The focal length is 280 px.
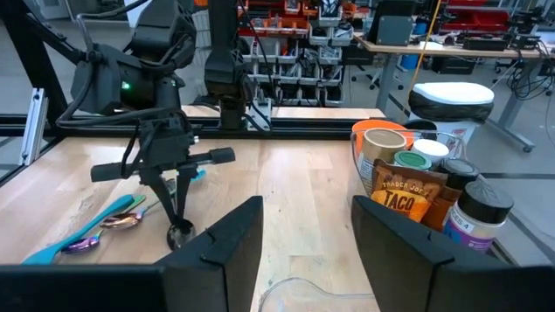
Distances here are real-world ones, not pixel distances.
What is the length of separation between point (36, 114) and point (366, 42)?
1952 mm

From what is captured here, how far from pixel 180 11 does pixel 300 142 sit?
332 mm

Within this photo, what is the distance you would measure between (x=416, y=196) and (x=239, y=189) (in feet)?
0.87

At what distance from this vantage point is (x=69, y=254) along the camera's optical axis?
0.35 m

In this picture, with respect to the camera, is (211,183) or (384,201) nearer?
(384,201)

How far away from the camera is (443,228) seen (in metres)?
0.33

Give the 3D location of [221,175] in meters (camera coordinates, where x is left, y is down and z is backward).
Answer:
(0.097, 0.034, -0.495)

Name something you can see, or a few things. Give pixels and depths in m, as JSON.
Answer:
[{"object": "orange-brown packet", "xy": [411, 197], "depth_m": 0.315}]

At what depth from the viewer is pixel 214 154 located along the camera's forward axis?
40.2 centimetres

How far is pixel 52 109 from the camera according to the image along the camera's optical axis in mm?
561

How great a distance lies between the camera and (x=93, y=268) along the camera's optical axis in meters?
0.04

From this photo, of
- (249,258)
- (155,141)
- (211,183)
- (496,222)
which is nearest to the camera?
(249,258)

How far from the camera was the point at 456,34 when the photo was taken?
210.8 cm

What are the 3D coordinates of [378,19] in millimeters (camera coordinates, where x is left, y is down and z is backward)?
(-679, -912, -1890)

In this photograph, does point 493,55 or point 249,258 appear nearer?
point 249,258

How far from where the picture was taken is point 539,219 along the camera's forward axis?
1.60 m

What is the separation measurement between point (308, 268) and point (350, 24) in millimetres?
1984

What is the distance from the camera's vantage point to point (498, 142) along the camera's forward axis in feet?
7.68
